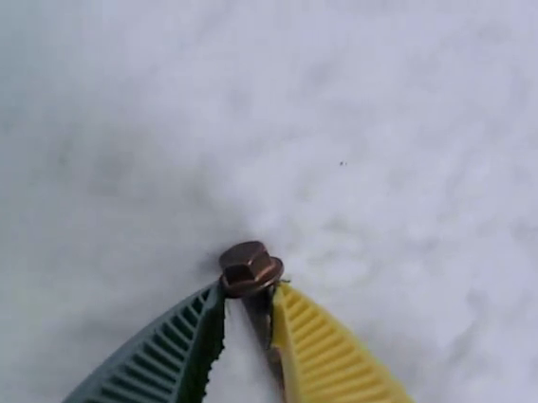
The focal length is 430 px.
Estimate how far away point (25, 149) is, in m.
0.108
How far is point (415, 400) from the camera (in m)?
0.144
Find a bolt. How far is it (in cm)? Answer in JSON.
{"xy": [250, 267], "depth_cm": 11.4}
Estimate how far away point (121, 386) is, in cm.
8.6
